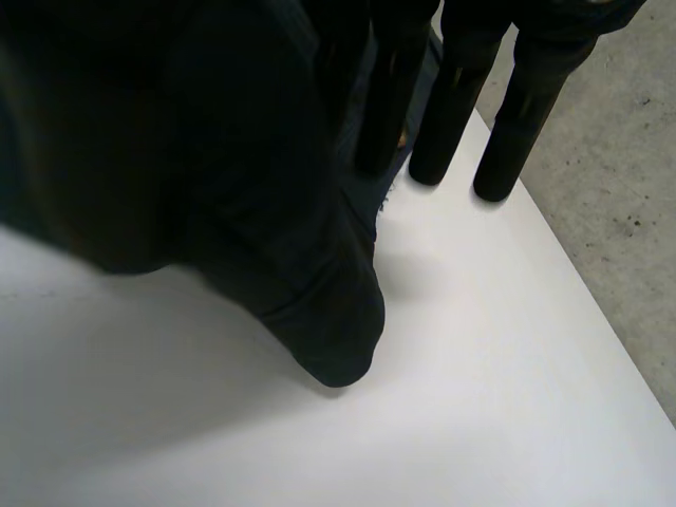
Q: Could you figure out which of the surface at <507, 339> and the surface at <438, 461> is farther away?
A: It would be the surface at <507, 339>.
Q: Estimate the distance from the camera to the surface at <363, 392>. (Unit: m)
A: 0.259 m from the camera.
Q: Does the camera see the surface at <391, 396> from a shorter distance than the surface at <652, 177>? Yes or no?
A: Yes
